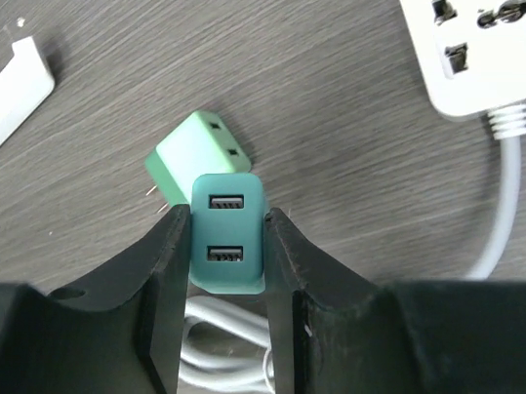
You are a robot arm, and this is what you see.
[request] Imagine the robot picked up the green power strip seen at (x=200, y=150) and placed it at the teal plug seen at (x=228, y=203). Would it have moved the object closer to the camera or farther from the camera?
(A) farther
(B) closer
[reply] (B) closer
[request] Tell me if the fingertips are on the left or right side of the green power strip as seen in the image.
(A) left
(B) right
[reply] (B) right
